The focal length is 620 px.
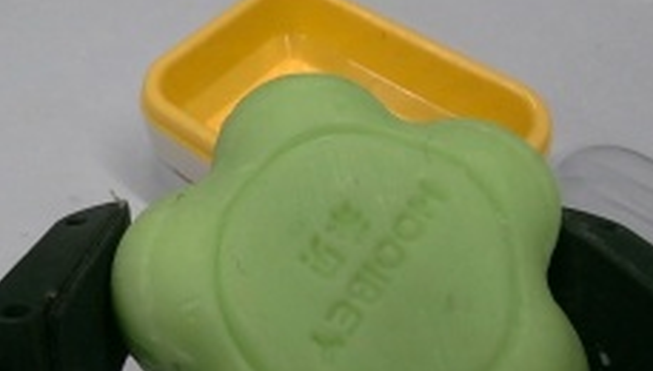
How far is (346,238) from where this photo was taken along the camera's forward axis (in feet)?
0.23

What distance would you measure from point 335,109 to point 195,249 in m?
0.03

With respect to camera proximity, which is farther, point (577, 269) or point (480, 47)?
point (480, 47)

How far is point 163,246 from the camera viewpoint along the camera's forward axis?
0.241ft

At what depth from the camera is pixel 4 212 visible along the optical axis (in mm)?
224

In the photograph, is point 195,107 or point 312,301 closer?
point 312,301

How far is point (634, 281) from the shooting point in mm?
76

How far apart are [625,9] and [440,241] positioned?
0.29m

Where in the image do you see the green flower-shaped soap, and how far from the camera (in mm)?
(355, 321), 70 mm

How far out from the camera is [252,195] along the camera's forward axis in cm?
7.3

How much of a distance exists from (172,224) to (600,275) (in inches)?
2.17

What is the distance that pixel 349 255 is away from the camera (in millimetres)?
71

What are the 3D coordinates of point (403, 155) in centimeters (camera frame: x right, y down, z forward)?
(0.9, -0.3, 7.5)

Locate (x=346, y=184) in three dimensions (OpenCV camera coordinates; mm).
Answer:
(2, 0, 73)

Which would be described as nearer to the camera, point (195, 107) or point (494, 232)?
point (494, 232)

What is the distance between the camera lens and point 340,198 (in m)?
0.07

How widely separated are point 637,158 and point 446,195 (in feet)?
0.69

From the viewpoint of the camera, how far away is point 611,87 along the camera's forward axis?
0.916 feet
